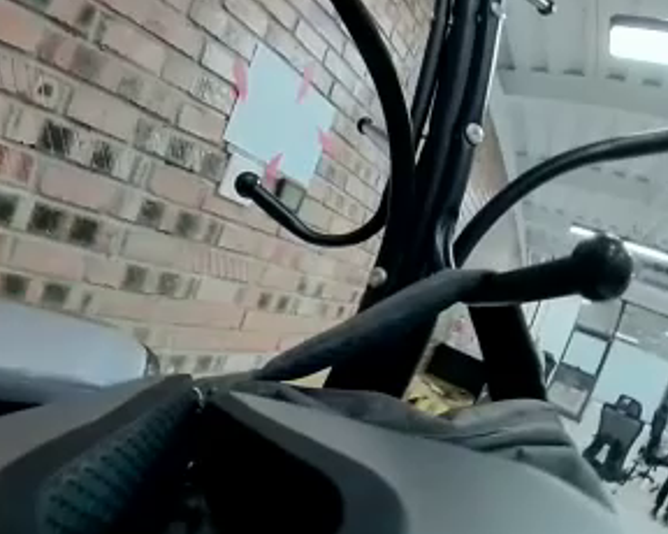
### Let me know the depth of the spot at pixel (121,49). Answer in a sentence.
The range from the camera to the spot at pixel (121,49) is 15.4 in.

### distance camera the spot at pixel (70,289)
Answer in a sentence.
The distance from the camera to the spot at pixel (70,289) is 18.2 in.

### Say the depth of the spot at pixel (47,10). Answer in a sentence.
From where the picture was taken, the spot at pixel (47,10) is about 11.1 in away.

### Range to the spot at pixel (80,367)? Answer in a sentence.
The camera is separated from the spot at pixel (80,367) by 3.1 in.

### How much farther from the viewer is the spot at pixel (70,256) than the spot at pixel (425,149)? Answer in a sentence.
The front-to-back separation from the spot at pixel (425,149) back to the spot at pixel (70,256) is 8.8 in.

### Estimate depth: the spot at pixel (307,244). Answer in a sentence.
The spot at pixel (307,244) has a depth from the camera of 37.3 in.

